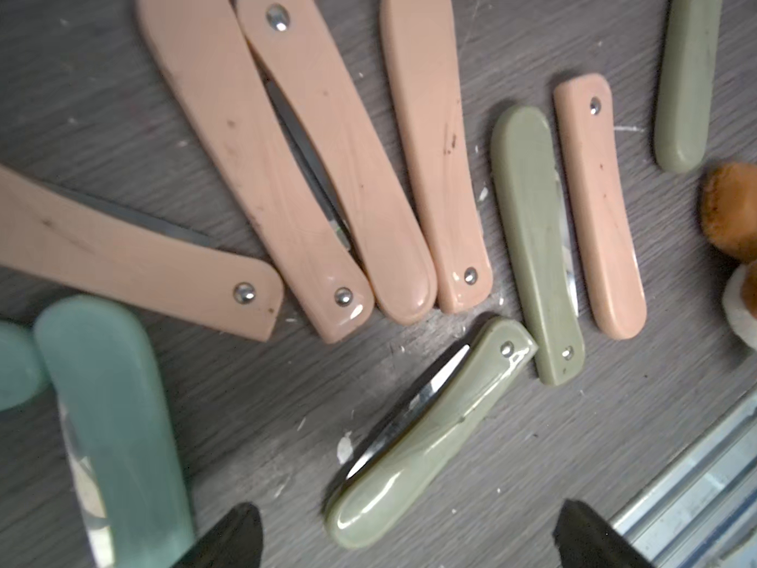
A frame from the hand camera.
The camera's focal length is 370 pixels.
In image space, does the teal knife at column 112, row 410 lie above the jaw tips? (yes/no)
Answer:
Yes.
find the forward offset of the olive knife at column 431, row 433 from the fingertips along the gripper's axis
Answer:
About 39 millimeters.
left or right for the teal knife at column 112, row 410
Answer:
Left.
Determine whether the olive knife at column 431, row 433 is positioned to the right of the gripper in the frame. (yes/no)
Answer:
Yes.
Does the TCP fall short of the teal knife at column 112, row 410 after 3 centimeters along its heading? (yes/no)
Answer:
No.
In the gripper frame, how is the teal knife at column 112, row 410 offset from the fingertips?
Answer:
77 millimeters left / 24 millimeters up / 14 millimeters forward.
